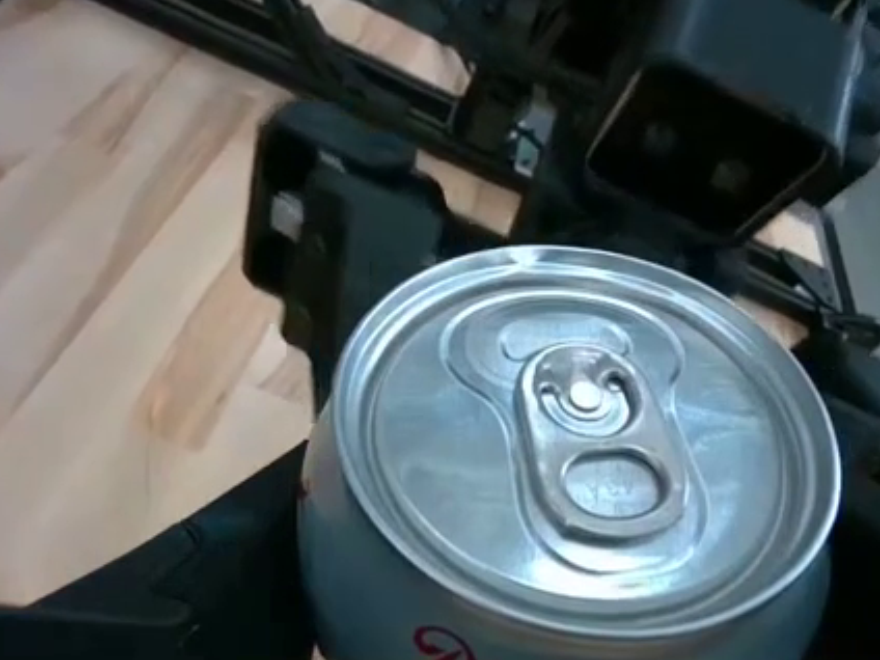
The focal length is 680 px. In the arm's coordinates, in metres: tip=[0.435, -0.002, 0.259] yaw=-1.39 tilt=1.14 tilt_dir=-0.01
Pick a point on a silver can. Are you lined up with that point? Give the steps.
Silver can: at (573, 461)
Spot straight below the gripper: (563, 473)
Offset right in the image ≈ -0.017 m
Offset up in the image ≈ -0.022 m
Image right, in the arm's axes = (cos(yaw), sin(yaw)) = (cos(-1.39), sin(-1.39)) = (0.180, -0.984)
Image up, in the arm's axes = (-sin(yaw), cos(yaw)) = (0.984, 0.180)
Move = offset right * image right + offset up * image up = -0.017 * (0.180, -0.984) + (-0.022) * (0.984, 0.180) = (-0.025, 0.013) m
Target = tip + move = (0.435, -0.002) + (-0.025, 0.013) = (0.410, 0.011) m
Length of the move = sqrt((-0.025)^2 + 0.013^2) = 0.028 m
Lined up (within 0.02 m)? 0.028 >= 0.02, so no
